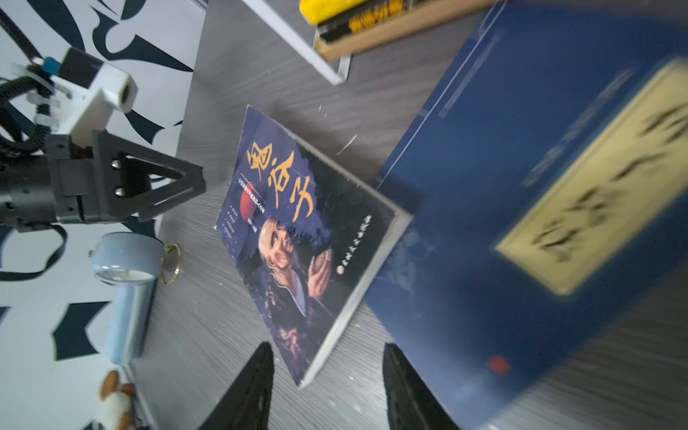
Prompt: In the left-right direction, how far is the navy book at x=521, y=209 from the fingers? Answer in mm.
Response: Right 92 mm.

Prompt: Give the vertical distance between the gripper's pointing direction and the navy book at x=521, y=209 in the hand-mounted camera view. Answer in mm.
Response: Up 39 mm.

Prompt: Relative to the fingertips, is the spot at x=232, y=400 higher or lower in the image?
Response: Lower.

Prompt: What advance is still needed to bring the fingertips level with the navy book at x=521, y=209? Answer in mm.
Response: Roughly 45 mm.

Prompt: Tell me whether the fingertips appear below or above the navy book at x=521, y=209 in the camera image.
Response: Below.

